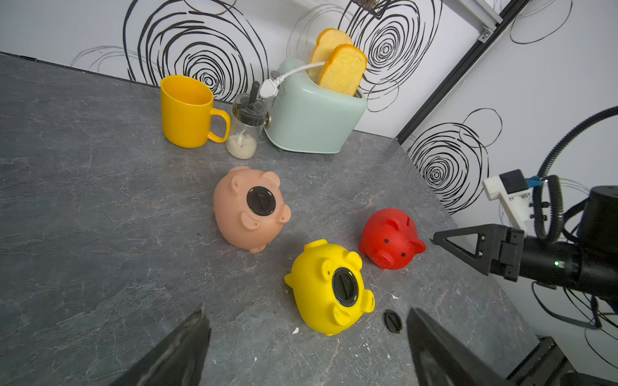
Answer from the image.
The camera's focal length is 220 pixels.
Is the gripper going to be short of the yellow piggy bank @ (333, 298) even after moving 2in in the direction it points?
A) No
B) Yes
B)
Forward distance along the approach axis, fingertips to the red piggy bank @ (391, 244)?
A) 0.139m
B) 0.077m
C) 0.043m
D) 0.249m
D)
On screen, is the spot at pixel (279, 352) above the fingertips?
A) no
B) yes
A)
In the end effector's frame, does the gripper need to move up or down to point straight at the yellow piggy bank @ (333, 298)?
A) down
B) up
A)
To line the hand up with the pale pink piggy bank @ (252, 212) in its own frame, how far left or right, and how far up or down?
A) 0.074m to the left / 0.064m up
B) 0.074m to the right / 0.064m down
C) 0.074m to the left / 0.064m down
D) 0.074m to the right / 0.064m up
C)
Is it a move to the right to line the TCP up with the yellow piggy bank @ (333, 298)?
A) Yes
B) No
A)
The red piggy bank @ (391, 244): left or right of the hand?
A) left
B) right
B)
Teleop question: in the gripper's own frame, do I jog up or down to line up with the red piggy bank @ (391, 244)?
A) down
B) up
A)
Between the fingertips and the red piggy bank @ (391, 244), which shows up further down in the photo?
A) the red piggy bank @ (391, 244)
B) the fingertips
B)
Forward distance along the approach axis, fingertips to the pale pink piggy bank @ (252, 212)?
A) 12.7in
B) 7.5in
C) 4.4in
B)
